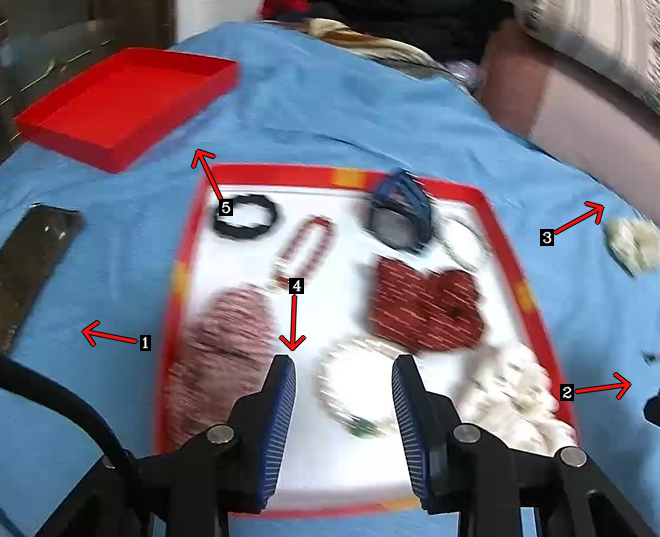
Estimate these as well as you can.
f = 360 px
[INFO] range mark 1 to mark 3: 64.5 cm.
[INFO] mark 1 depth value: 20.7 cm.
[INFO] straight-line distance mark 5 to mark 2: 49.6 cm.
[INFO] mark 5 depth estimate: 33.8 cm.
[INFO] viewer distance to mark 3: 42.9 cm.
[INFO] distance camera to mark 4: 22.5 cm.
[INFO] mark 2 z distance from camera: 24.6 cm.
